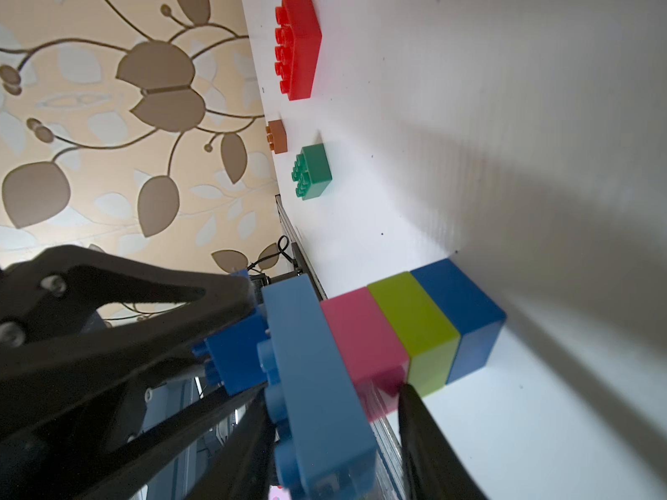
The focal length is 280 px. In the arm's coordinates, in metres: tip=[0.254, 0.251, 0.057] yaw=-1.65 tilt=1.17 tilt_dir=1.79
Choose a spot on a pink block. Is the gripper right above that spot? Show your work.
Pink block: at (387, 337)
Going straight down, the gripper lands at: (466, 341)
Offset right in the picture ≈ -0.005 m
Offset up in the picture ≈ 0.021 m
Picture right, in the arm's axes = (cos(yaw), sin(yaw)) = (cos(-1.65), sin(-1.65)) = (-0.079, -0.997)
Picture up, in the arm's axes = (-sin(yaw), cos(yaw)) = (0.997, -0.079)
Move = offset right * picture right + offset up * picture up = -0.005 * (-0.079, -0.997) + 0.021 * (0.997, -0.079) = (0.021, 0.003) m
Target = tip + move = (0.254, 0.251) + (0.021, 0.003) = (0.275, 0.254) m
Length of the move = sqrt(0.021^2 + 0.003^2) = 0.021 m
Lined up (within 0.02 m)? 0.021 >= 0.02, so no
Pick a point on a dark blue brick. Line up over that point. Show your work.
Dark blue brick: at (234, 350)
Going straight down, the gripper lands at: (466, 341)
Offset right in the picture ≈ -0.034 m
Offset up in the picture ≈ -0.003 m
Picture right, in the arm's axes = (cos(yaw), sin(yaw)) = (cos(-1.65), sin(-1.65)) = (-0.079, -0.997)
Picture up, in the arm's axes = (-sin(yaw), cos(yaw)) = (0.997, -0.079)
Move = offset right * picture right + offset up * picture up = -0.034 * (-0.079, -0.997) + (-0.003) * (0.997, -0.079) = (0.000, 0.034) m
Target = tip + move = (0.254, 0.251) + (0.000, 0.034) = (0.254, 0.285) m
Length of the move = sqrt(0.000^2 + 0.034^2) = 0.034 m
Lined up before moving (within 0.02 m)? 0.034 >= 0.02, so no
